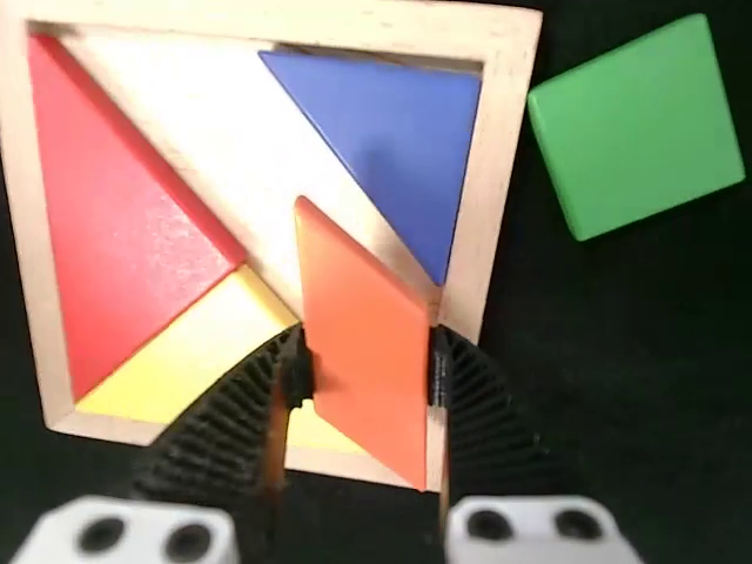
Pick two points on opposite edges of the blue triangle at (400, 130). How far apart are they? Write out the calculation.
Physical span ≈ 3.4 cm
Endpoints: (348, 171), (473, 74)
Span in the image = √((473 - 348)² + (171 - 74)²) = 158 px
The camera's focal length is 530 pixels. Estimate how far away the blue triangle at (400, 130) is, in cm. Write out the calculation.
Distance = focal length × physical span / span in the image = 530 × 3.4 / 158 = 11.4 cm
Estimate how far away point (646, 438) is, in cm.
14.5
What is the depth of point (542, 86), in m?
0.111
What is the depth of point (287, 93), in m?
0.119
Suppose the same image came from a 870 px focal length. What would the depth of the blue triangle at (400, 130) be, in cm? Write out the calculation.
Distance = focal length × physical span / span in the image = 870 × 3.4 / 158 = 18.7 cm
